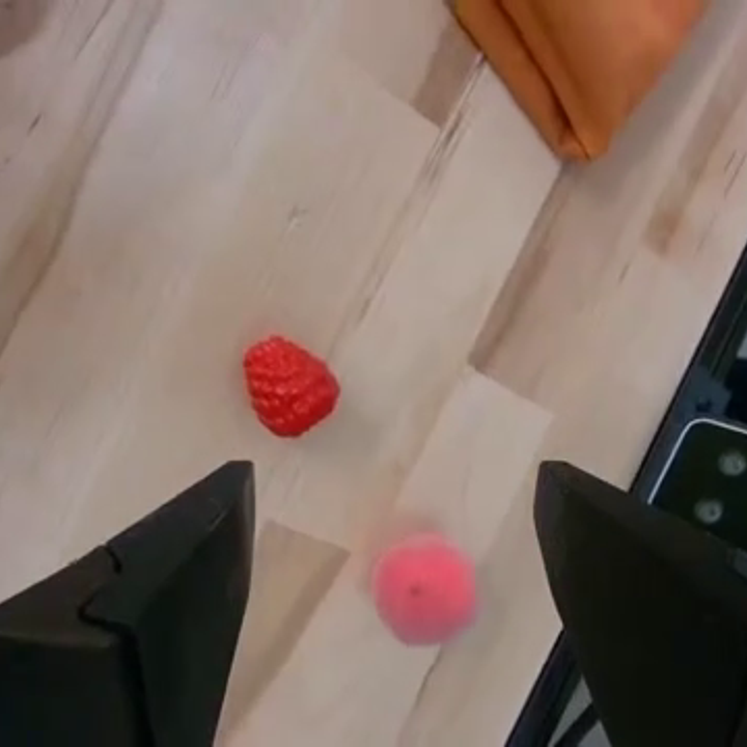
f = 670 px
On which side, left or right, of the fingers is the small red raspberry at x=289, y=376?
left
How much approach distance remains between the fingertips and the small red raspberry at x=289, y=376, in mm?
roughly 71 mm
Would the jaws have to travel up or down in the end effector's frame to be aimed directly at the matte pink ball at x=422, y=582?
down
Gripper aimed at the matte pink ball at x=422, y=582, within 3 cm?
no
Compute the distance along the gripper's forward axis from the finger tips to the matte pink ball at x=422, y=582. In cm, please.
roughly 7.1 cm
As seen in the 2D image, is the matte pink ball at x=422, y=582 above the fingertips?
no
